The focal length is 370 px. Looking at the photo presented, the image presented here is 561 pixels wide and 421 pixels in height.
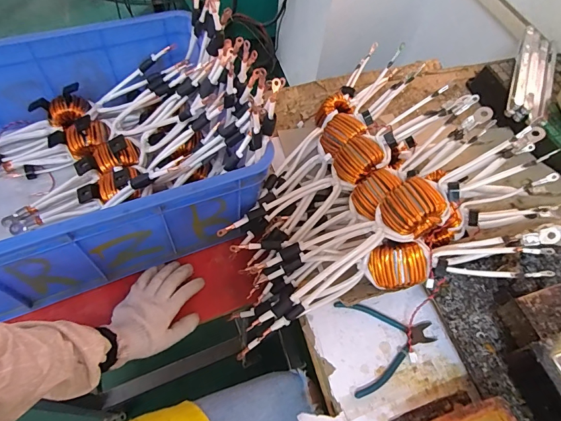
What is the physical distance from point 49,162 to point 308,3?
4.006 ft

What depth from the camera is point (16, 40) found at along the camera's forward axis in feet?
2.10

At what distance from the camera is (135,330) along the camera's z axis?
21.82 inches

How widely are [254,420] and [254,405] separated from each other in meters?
0.02

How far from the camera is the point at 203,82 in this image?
650 millimetres

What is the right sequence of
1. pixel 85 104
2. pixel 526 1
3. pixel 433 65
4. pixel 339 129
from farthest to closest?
pixel 526 1 → pixel 433 65 → pixel 85 104 → pixel 339 129

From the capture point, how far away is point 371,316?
0.56 meters

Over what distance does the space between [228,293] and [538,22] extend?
1.08 metres

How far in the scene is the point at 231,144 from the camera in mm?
605

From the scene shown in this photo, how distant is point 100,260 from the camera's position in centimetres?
57.7

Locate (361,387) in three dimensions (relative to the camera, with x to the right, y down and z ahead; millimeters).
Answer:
(111, 243, 504)

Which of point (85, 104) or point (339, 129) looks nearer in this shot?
point (339, 129)

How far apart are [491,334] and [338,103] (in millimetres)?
496

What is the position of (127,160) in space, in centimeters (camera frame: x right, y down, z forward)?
(-27.8, -9.2, 66.8)

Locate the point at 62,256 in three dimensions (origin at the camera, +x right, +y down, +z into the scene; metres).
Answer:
(-0.311, 0.065, 0.522)

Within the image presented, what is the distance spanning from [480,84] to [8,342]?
1013 millimetres

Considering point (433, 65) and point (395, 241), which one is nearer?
point (395, 241)

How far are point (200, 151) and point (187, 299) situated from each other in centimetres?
24.8

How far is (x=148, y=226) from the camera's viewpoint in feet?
1.85

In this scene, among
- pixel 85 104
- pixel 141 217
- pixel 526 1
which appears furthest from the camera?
pixel 526 1

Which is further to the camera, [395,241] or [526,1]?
[526,1]

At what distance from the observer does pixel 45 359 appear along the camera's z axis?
0.39 m

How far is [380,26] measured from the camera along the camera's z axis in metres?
1.39
